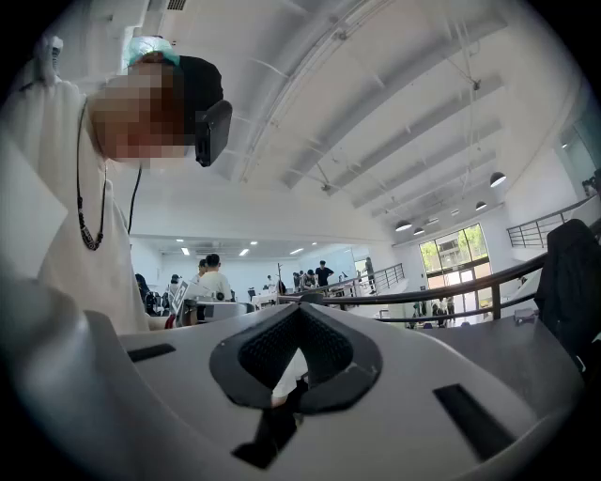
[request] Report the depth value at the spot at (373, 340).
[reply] 0.060 m
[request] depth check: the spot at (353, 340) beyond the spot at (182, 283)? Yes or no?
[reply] no
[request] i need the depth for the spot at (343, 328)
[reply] 0.074 m
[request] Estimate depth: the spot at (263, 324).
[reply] 0.079 m
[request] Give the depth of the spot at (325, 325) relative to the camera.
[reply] 0.081 m
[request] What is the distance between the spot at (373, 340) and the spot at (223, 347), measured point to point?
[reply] 0.077 m
